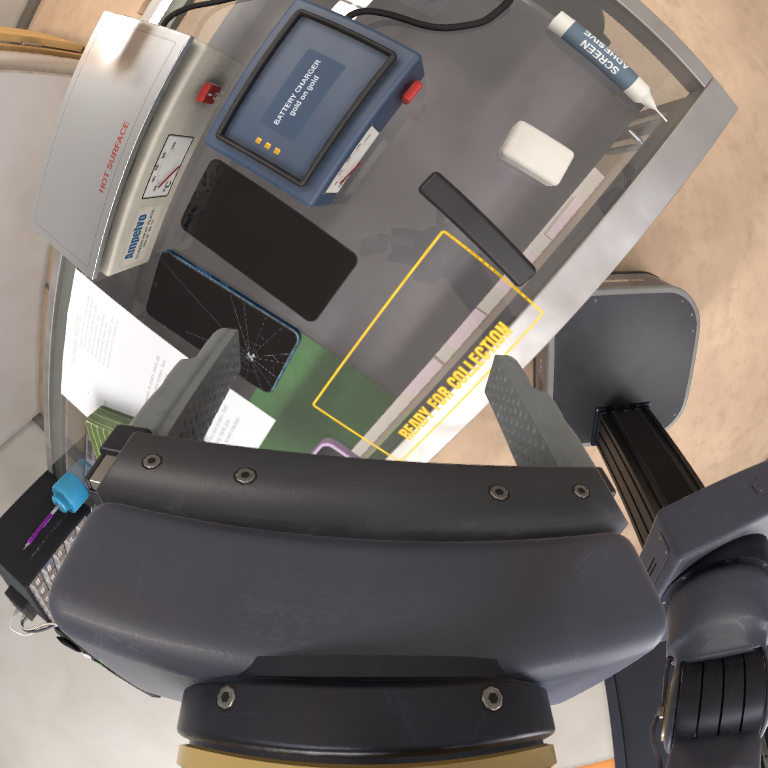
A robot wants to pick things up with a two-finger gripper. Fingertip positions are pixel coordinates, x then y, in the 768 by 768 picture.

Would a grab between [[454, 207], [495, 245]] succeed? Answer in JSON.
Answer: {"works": false, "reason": "too_narrow"}

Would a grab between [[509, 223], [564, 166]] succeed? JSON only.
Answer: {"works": false, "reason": "misses"}

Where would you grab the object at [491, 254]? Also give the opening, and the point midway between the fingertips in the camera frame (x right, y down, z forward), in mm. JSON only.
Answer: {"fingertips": [[456, 245], [495, 207]], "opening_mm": 43, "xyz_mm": [68, -118, 263]}

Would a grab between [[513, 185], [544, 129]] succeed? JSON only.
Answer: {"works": true}

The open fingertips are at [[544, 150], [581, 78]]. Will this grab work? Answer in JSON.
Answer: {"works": false, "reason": "finger_hits_object"}

